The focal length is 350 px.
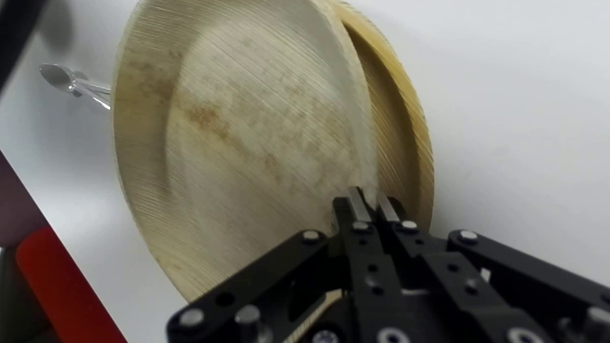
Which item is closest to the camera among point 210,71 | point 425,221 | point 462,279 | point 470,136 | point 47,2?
point 462,279

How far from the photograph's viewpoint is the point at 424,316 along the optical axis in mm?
88

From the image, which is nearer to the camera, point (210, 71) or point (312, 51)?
point (312, 51)

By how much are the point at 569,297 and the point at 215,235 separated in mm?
224

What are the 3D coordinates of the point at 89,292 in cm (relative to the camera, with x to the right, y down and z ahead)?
(-37.2, 20.8, 59.1)

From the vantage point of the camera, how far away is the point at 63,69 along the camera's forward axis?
0.432 metres

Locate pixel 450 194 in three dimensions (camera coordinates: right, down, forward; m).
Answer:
(0.093, 0.014, 0.224)

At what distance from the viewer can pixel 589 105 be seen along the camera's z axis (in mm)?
180

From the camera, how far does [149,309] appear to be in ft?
1.491

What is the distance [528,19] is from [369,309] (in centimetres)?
18.6

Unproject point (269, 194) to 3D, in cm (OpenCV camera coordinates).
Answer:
(-2.4, 1.5, 23.6)

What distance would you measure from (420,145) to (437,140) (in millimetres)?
54

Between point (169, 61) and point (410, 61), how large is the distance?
6.54 inches

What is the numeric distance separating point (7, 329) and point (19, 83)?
1071mm

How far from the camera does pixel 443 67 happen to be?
212mm

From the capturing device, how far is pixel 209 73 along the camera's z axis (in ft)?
0.795

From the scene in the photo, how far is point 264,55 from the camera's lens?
21.6 centimetres

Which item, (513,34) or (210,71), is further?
(210,71)

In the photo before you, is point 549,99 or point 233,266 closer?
point 549,99

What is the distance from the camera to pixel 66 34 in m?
0.434

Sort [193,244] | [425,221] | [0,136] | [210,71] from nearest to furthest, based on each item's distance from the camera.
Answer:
1. [425,221]
2. [210,71]
3. [193,244]
4. [0,136]

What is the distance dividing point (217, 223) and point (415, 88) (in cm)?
17.2

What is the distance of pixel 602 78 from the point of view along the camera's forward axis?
17.5cm
